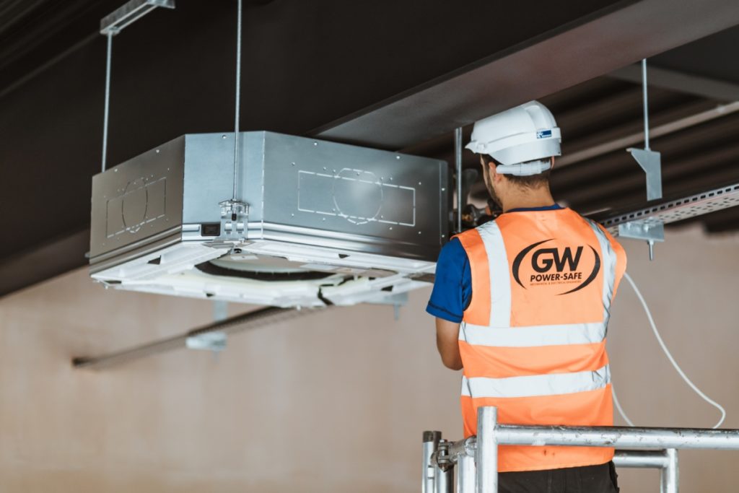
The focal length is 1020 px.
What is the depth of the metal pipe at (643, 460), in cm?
299.4
